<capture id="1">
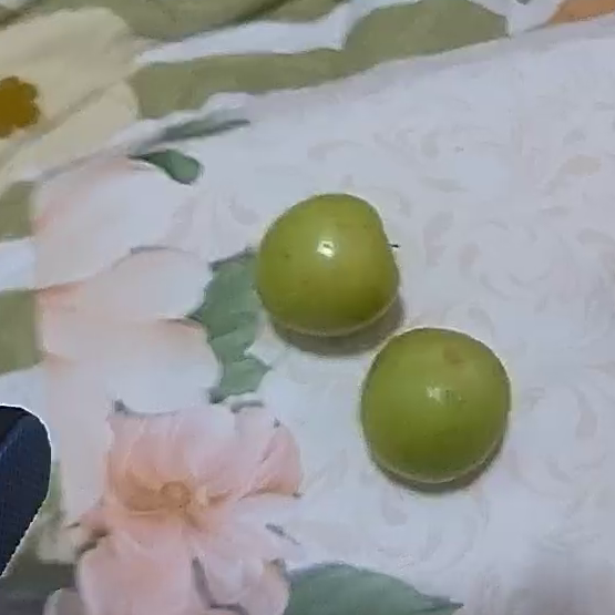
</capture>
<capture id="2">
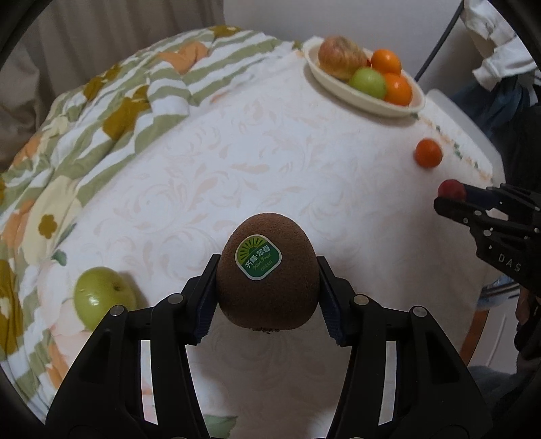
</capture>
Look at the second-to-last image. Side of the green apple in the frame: right.
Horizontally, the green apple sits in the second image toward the left.
